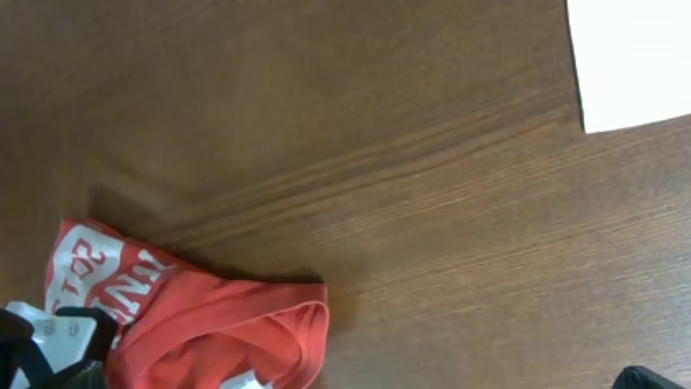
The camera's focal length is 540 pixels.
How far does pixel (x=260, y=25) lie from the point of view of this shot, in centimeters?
Approx. 40.6 cm
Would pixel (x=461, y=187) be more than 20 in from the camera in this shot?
No
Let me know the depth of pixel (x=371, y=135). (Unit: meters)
Approx. 0.388 m
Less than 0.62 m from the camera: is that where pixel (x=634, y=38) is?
Yes
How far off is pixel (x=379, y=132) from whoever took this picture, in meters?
Approx. 0.386 m
